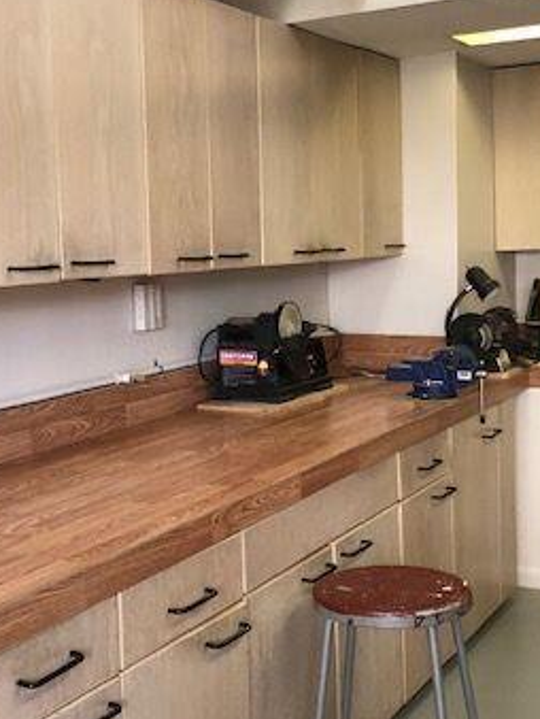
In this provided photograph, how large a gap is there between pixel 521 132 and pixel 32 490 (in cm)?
300

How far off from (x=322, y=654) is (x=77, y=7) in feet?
5.20

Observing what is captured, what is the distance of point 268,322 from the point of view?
11.7 ft

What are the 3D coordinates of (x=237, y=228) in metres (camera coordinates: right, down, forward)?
(-0.10, -0.39, 3.23)

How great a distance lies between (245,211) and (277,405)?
626mm

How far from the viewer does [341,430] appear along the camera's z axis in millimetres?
3099

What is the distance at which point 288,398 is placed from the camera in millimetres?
3547

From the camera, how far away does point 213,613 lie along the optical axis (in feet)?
7.33

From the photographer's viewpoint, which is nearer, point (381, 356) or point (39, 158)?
point (39, 158)

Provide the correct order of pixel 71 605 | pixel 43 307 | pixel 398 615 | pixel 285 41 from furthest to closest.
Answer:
pixel 285 41, pixel 43 307, pixel 398 615, pixel 71 605

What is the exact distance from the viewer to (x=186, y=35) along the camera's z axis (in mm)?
2956

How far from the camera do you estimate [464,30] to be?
3837 millimetres

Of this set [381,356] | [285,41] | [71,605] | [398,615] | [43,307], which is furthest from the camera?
[381,356]

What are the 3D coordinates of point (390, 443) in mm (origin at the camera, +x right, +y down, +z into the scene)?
(331, 233, 3060)

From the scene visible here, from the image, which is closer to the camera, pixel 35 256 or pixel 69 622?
pixel 69 622

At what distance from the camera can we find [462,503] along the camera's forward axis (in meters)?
3.73

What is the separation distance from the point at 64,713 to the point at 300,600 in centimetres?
90

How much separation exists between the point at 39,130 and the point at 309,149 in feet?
4.72

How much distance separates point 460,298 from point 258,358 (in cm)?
112

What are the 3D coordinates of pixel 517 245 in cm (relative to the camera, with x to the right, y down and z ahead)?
(104, -48, 469)

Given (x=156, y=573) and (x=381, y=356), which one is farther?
(x=381, y=356)

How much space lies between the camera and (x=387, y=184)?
4.26 metres

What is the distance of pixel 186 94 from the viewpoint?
296 cm
